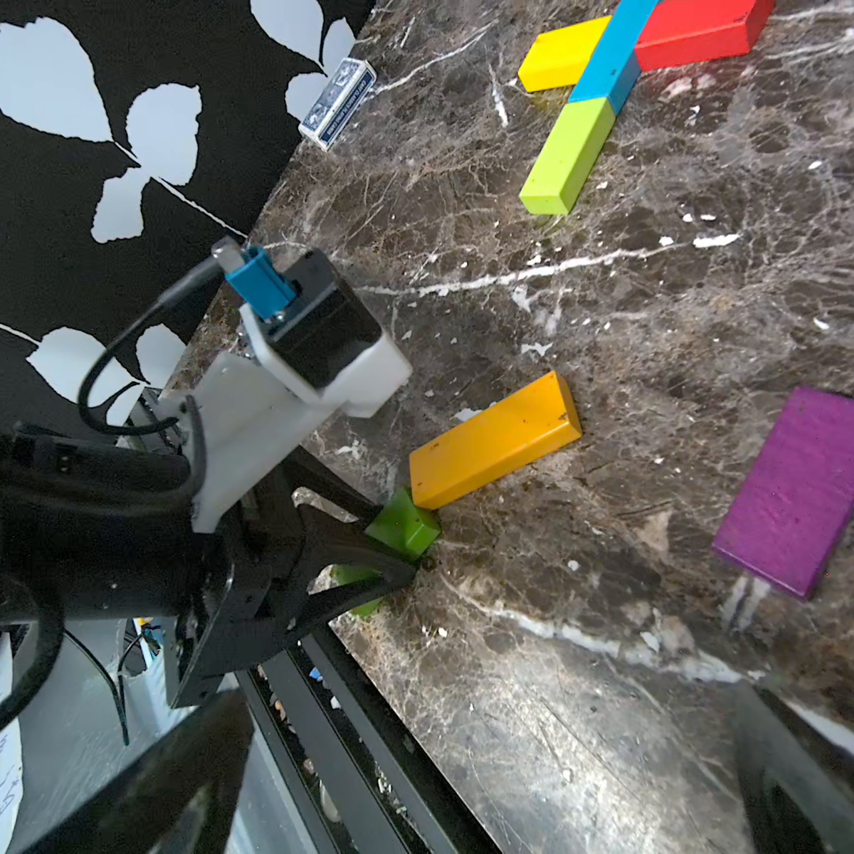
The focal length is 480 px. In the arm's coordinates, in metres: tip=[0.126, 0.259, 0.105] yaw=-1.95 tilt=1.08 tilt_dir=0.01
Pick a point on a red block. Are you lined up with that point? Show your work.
Red block: pixel (695, 30)
Spot straight below the gripper: (645, 714)
Gap right in the image ≈ 0.078 m
Gap up in the image ≈ 0.285 m
Image right, in the arm's axes = (cos(yaw), sin(yaw)) = (cos(-1.95), sin(-1.95)) = (-0.370, -0.929)
Image up, in the arm's axes = (-sin(yaw), cos(yaw)) = (0.929, -0.370)
Move = gap right × image right + gap up × image up = 0.078 × (-0.370, -0.929) + 0.285 × (0.929, -0.370) = (0.236, -0.178) m
Goal = tip + move = (0.126, 0.259) + (0.236, -0.178) = (0.362, 0.081) m
Distance to move = √(0.236² + (-0.178)²) = 0.296 m
Lined up (within 0.02 m)? 0.296 ≥ 0.02, so no
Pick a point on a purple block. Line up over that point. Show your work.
Purple block: pixel (799, 493)
Spot straight below the gripper: (645, 714)
Gap right in the image ≈ 0.062 m
Gap up in the image ≈ 0.057 m
Image right, in the arm's axes = (cos(yaw), sin(yaw)) = (cos(-1.95), sin(-1.95)) = (-0.370, -0.929)
Image up, in the arm's axes = (-sin(yaw), cos(yaw)) = (0.929, -0.370)
Move = gap right × image right + gap up × image up = 0.062 × (-0.370, -0.929) + 0.057 × (0.929, -0.370) = (0.030, -0.079) m
Goal = tip + move = (0.126, 0.259) + (0.030, -0.079) = (0.156, 0.180) m
Distance to move = √(0.030² + (-0.079)²) = 0.085 m
Lined up to begin with (within 0.02 m)? 0.085 ≥ 0.02, so no
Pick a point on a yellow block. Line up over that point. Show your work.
Yellow block: pixel (529, 425)
Spot straight below the gripper: (645, 714)
Gap right in the image ≈ -0.031 m
Gap up in the image ≈ 0.107 m
Image right, in the arm's axes = (cos(yaw), sin(yaw)) = (cos(-1.95), sin(-1.95)) = (-0.370, -0.929)
Image up, in the arm's axes = (-sin(yaw), cos(yaw)) = (0.929, -0.370)
Move = gap right × image right + gap up × image up = -0.031 × (-0.370, -0.929) + 0.107 × (0.929, -0.370) = (0.111, -0.011) m
Goal = tip + move = (0.126, 0.259) + (0.111, -0.011) = (0.237, 0.248) m
Distance to move = √(0.111² + (-0.011)²) = 0.112 m
Lined up to begin with (within 0.02 m)? 0.112 ≥ 0.02, so no
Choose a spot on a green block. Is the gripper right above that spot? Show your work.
Green block: pixel (586, 119)
Spot straight below the gripper: (645, 714)
Gap right in the image ≈ 0.017 m (measured in the arm's xy plane; from this camera angle, the point appears left of the landing spot)
Gap up in the image ≈ 0.275 m
Image right, in the arm's axes = (cos(yaw), sin(yaw)) = (cos(-1.95), sin(-1.95)) = (-0.370, -0.929)
Image up, in the arm's axes = (-sin(yaw), cos(yaw)) = (0.929, -0.370)
Move = gap right × image right + gap up × image up = 0.017 × (-0.370, -0.929) + 0.275 × (0.929, -0.370) = (0.249, -0.118) m
Goal = tip + move = (0.126, 0.259) + (0.249, -0.118) = (0.375, 0.141) m
Distance to move = √(0.249² + (-0.118)²) = 0.276 m
Lined up (within 0.02 m)? 0.276 ≥ 0.02, so no
